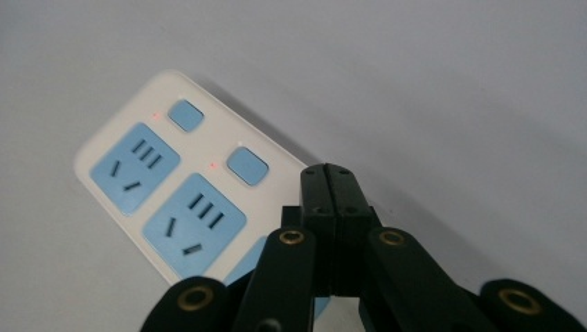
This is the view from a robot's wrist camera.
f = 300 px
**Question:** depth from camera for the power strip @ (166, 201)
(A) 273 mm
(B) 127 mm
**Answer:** (B)

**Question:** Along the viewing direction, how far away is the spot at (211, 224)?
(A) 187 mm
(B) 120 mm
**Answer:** (B)

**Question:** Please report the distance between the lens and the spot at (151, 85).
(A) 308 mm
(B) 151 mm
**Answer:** (B)

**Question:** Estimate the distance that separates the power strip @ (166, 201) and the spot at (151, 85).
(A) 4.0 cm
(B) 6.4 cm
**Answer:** (B)

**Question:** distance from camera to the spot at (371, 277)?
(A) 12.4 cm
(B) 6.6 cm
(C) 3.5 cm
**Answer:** (B)

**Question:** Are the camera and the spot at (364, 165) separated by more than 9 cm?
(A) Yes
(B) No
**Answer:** (A)

